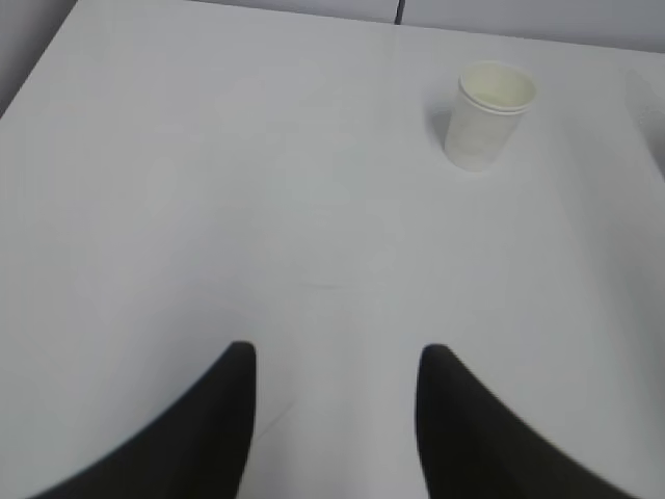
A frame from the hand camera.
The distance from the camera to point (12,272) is 0.387 meters.
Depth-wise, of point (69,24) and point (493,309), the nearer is point (493,309).
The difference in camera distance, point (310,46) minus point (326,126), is 0.090 meters.
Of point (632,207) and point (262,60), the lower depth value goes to point (632,207).
